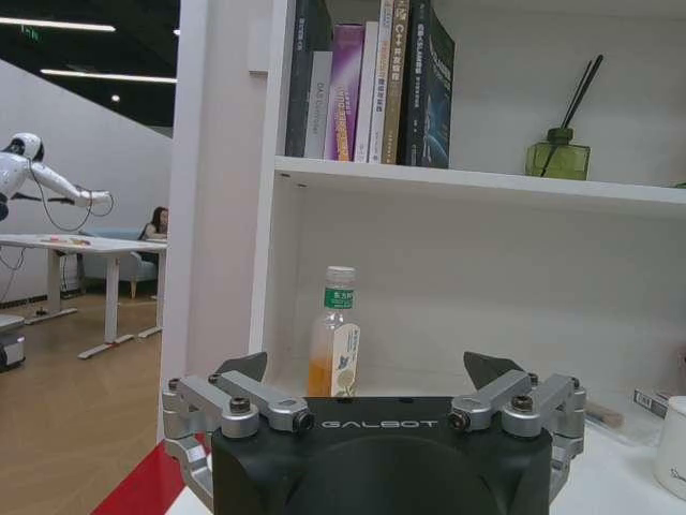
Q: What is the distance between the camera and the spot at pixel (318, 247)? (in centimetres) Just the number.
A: 78.4
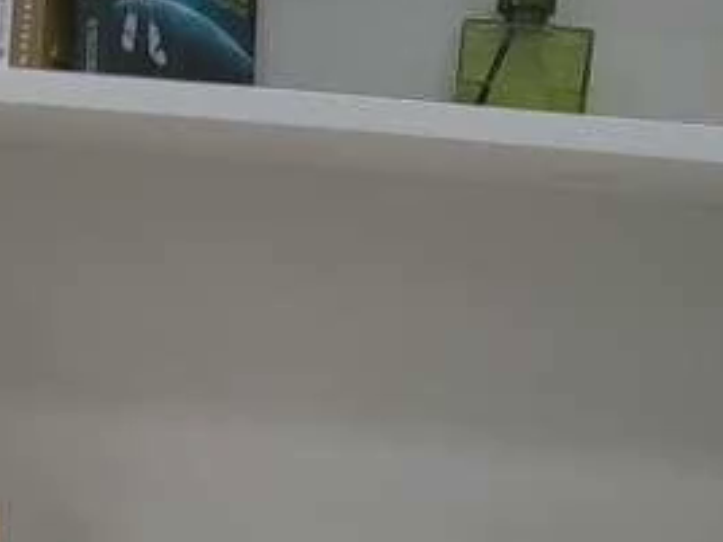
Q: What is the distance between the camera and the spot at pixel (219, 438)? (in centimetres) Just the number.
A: 77.0
